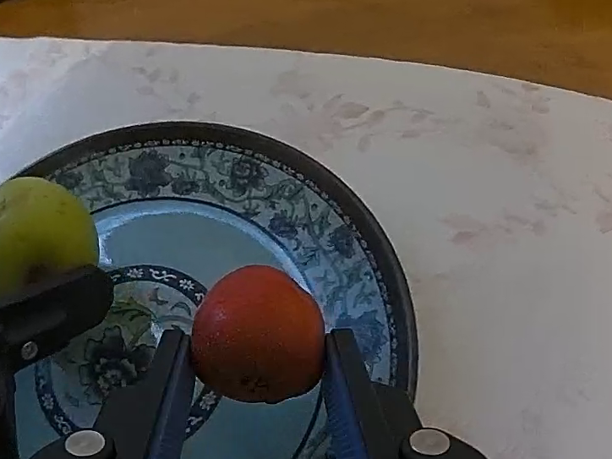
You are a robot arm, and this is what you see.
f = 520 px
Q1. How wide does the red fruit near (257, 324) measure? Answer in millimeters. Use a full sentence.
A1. Side to side, the width of the red fruit near (257, 324) is about 29 millimeters.

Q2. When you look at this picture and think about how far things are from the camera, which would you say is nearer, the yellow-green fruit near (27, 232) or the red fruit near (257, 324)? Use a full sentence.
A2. Between the yellow-green fruit near (27, 232) and the red fruit near (257, 324), the one more in the foreground is the red fruit.

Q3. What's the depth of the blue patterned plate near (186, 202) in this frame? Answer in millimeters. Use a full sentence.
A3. The depth of the blue patterned plate near (186, 202) is 189 millimeters.

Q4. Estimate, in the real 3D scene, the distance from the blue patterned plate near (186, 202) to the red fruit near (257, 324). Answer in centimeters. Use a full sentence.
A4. The direct distance between the blue patterned plate near (186, 202) and the red fruit near (257, 324) works out to 8.8 centimeters.

